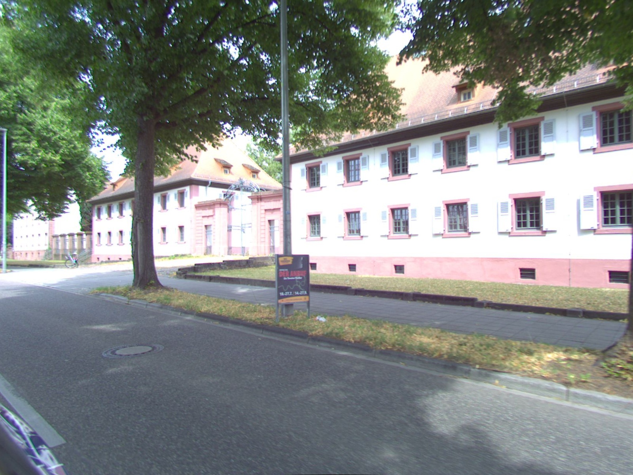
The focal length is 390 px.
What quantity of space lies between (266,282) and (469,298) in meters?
6.94

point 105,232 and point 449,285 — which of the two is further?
point 105,232

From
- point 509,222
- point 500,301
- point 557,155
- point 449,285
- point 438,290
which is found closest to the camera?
point 500,301

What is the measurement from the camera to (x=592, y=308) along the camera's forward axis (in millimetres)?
7004

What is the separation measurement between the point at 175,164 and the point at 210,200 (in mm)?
14628

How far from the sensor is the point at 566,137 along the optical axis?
1506 centimetres

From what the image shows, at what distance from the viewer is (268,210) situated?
27720 mm

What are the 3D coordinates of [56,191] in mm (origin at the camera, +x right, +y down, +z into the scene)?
(-19836, -3405, 31240)

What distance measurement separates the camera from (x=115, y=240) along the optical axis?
148 feet

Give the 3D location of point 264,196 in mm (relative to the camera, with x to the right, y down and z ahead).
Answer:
(-3638, -2774, 27990)

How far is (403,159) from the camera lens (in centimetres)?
2406

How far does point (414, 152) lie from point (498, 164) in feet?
14.0

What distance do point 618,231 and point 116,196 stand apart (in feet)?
147

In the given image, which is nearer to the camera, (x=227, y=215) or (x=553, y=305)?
(x=553, y=305)

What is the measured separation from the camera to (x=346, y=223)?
22.4 meters

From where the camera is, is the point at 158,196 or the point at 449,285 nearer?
the point at 449,285

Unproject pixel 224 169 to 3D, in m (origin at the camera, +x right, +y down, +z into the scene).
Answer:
(-8.52, -6.14, 37.17)

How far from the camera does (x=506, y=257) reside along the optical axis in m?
16.4

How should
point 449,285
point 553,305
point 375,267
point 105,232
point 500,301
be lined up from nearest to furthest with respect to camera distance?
1. point 553,305
2. point 500,301
3. point 449,285
4. point 375,267
5. point 105,232

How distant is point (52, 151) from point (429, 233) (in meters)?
24.4

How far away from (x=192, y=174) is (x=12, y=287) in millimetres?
20895

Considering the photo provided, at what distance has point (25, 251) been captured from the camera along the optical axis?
231 feet

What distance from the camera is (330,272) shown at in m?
23.1
